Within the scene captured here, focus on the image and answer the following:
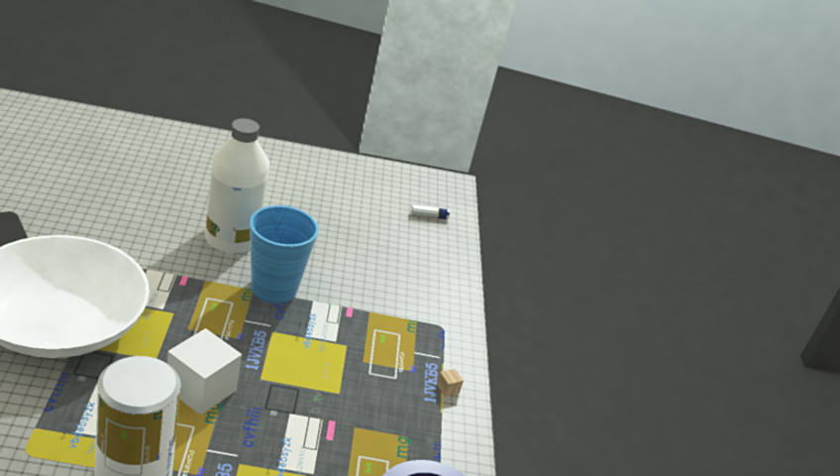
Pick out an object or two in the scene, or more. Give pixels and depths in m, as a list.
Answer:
- cup (277, 260): 1.082 m
- bowl (66, 296): 1.061 m

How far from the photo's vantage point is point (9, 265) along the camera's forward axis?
3.436 ft

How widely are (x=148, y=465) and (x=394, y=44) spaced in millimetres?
2118

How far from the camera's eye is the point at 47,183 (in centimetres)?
121.8

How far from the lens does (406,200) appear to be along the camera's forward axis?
4.440 ft

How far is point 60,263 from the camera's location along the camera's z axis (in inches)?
42.37

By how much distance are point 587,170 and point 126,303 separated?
7.772 ft

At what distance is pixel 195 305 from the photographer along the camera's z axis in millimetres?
1097

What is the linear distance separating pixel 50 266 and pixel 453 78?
193.9cm

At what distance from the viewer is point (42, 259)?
3.507ft

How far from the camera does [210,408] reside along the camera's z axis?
0.982m

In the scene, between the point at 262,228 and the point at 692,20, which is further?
the point at 692,20

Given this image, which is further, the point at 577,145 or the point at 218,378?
the point at 577,145

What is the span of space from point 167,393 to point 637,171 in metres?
2.675

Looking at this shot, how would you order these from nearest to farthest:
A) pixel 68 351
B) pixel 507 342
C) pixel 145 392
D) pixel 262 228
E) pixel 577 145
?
pixel 145 392, pixel 68 351, pixel 262 228, pixel 507 342, pixel 577 145

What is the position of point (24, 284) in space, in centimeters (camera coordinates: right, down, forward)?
(-41.4, 4.8, 105.3)

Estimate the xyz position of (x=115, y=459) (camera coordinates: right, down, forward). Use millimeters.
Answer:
(-253, 184, 836)

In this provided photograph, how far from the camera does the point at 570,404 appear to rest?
91.69 inches
